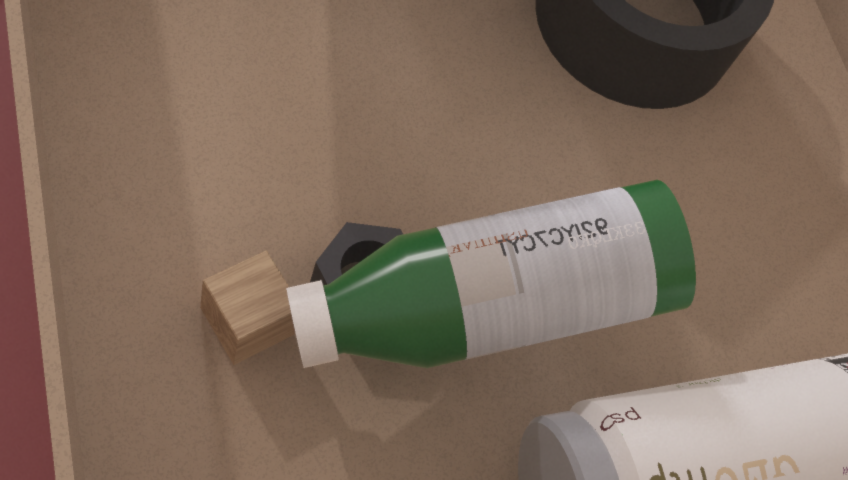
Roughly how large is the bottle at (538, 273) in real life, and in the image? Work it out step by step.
Actual size ≈ 14.5 cm
Edge pixels: (295, 328), (690, 239)
Size in the image = √((690 − 295)² + (328 − 239)²) = 405 px
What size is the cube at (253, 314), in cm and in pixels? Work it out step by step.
Actual size ≈ 3.5 cm
Edge pixels: (230, 268), (269, 346)
Size in the image = √((269 − 230)² + (346 − 268)²) = 87 px
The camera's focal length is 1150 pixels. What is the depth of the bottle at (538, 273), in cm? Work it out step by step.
Distance from the camera = focal length × actual size / size in the image = 1150 × 14.5 / 405 = 41.2 cm
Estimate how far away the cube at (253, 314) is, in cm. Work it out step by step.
Distance from the camera = focal length × actual size / size in the image = 1150 × 3.5 / 87 = 46.3 cm
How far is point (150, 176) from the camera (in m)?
0.477
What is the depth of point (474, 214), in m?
0.501
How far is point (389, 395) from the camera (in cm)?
45.6
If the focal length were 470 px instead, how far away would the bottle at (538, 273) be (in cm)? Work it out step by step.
Distance from the camera = focal length × actual size / size in the image = 470 × 14.5 / 405 = 16.8 cm
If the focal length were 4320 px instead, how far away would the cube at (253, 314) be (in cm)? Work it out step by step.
Distance from the camera = focal length × actual size / size in the image = 4320 × 3.5 / 87 = 173.8 cm
